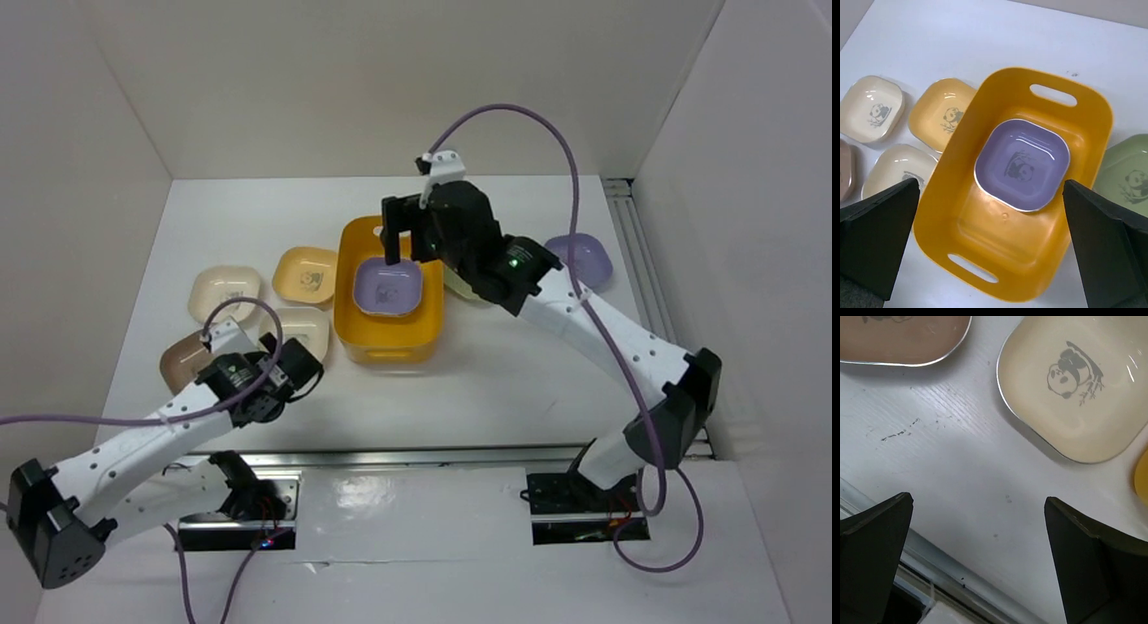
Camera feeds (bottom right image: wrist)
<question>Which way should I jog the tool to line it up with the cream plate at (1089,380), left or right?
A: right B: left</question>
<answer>A</answer>
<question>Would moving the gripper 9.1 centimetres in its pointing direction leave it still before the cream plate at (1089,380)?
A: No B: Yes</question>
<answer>B</answer>
